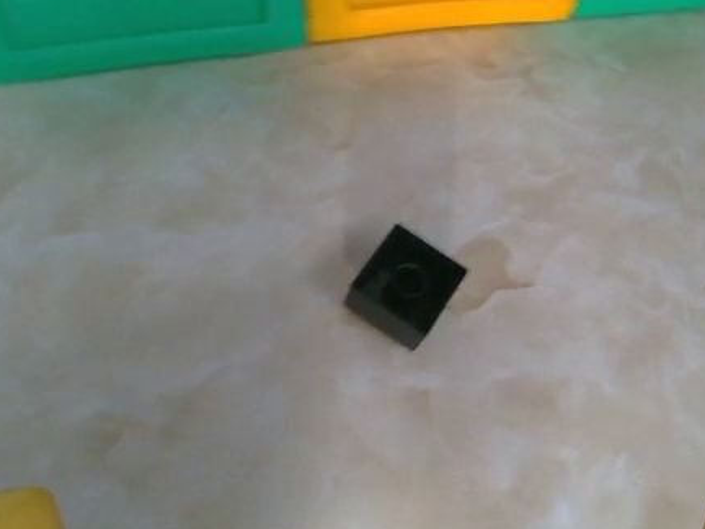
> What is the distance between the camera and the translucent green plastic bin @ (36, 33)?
21.7 centimetres
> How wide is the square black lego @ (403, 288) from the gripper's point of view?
3.1 centimetres
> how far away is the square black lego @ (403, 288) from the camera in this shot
22.5 centimetres
